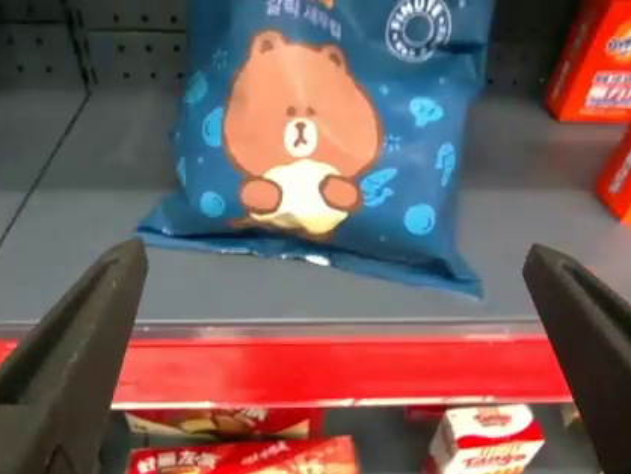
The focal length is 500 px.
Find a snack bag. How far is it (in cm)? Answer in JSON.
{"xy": [334, 85], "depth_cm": 22.8}
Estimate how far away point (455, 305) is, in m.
0.26
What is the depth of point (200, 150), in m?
0.24
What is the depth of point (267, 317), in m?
0.25
